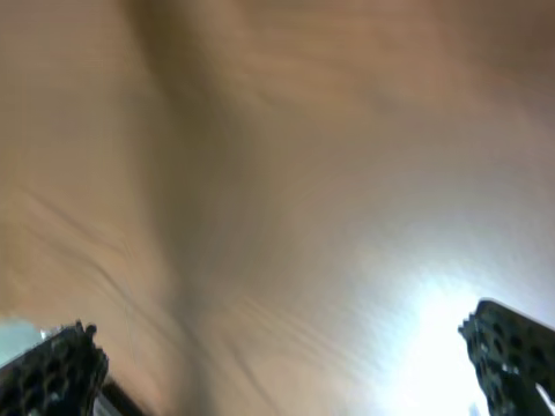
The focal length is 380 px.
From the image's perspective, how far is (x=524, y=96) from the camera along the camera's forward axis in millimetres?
185

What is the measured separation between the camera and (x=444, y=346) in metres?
0.22

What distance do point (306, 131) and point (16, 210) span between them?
2.179ft

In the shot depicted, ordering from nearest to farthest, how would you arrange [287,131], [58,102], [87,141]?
[287,131] < [87,141] < [58,102]

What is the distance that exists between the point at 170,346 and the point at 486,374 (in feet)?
1.26

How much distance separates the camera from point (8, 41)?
614 mm

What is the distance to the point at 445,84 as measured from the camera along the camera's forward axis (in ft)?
0.68

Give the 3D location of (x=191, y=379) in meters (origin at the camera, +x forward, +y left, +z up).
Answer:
(0.386, 0.089, -0.178)

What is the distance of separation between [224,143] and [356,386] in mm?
218

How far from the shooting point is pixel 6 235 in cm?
68.7

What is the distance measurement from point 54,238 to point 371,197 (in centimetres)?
58.0

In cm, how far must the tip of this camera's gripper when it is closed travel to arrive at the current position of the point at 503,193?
15.9

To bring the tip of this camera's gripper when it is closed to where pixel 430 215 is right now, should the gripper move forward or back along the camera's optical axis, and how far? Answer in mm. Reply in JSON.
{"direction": "forward", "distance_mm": 123}

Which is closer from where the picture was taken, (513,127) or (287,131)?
(513,127)

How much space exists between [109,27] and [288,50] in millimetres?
303

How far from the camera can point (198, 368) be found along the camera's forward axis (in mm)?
377

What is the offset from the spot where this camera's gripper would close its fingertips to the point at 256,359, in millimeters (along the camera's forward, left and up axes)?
(227, 16, -96)

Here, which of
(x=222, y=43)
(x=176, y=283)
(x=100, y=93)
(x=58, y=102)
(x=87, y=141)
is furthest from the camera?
(x=58, y=102)

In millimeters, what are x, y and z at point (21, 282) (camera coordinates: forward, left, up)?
(727, 508, -148)

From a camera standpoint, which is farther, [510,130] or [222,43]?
[222,43]

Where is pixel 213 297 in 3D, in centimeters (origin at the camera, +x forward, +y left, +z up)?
(35.3, 6.1, -8.5)

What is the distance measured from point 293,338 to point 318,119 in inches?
6.55

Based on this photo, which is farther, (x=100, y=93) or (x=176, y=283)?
(x=100, y=93)

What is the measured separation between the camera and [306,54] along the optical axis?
10.53 inches

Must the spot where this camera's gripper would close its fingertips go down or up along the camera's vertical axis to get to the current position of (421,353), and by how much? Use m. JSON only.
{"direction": "down", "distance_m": 0.053}

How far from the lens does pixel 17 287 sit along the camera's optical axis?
72.4 centimetres

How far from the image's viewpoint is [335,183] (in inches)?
10.16
